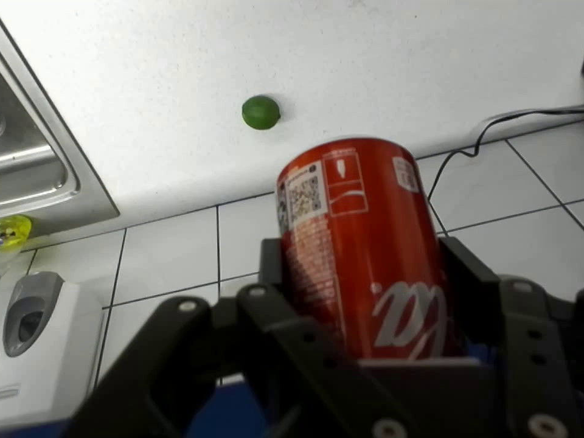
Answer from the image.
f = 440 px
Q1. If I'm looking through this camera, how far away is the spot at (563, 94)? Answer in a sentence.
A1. The range from the camera to the spot at (563, 94) is 87 cm.

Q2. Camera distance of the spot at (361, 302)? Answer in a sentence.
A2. From where the picture was taken, the spot at (361, 302) is about 13 cm away.

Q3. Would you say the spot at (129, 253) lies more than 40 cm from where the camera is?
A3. Yes.

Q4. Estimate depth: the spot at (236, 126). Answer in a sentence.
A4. Relative to the camera, the spot at (236, 126) sits at a depth of 81 cm.

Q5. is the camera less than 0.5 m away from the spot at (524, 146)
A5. No.

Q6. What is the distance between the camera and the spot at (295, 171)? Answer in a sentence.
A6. From the lens, the spot at (295, 171) is about 16 cm away.

